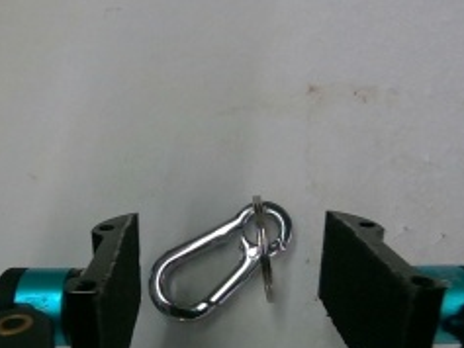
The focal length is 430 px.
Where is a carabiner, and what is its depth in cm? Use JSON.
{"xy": [181, 255], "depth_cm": 13.4}
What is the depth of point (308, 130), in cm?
14.6
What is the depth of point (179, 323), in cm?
13.0
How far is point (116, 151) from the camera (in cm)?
15.1
